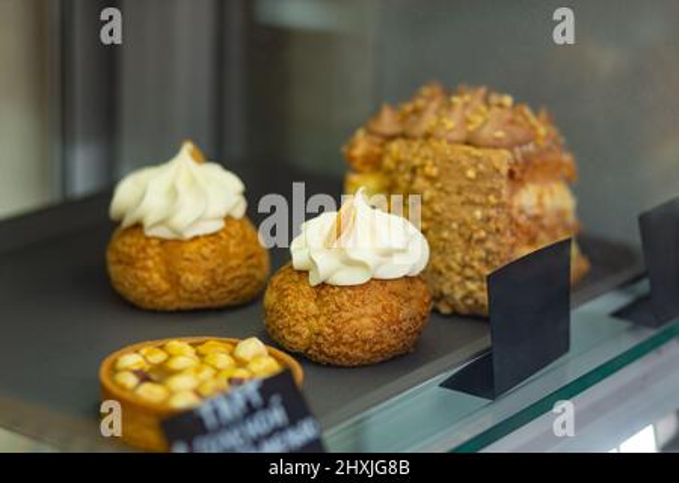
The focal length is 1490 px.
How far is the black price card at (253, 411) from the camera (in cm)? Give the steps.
Edge pixels: (161, 423), (318, 424)
True size ≈ 5.1 cm
Size in the image = √((318 − 161)² + (424 − 423)²) = 157 px
Depth = focal length × true size ÷ size in the image = 1490 × 5.1 ÷ 157 = 48.4 cm
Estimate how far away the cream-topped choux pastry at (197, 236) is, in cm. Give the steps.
Edge pixels: (187, 140), (187, 310)
True size ≈ 7.5 cm
Size in the image = 310 − 140 = 170 px
Depth = focal length × true size ÷ size in the image = 1490 × 7.5 ÷ 170 = 65.7 cm
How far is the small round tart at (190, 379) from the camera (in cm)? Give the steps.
Edge pixels: (101, 394), (304, 381)
True size ≈ 7.2 cm
Size in the image = √((304 − 101)² + (394 − 381)²) = 203 px
Depth = focal length × true size ÷ size in the image = 1490 × 7.2 ÷ 203 = 52.8 cm
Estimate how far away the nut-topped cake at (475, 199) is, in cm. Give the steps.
Edge pixels: (350, 137), (487, 314)
True size ≈ 10.0 cm
Size in the image = √((487 − 350)² + (314 − 137)²) = 224 px
Depth = focal length × true size ÷ size in the image = 1490 × 10.0 ÷ 224 = 66.5 cm
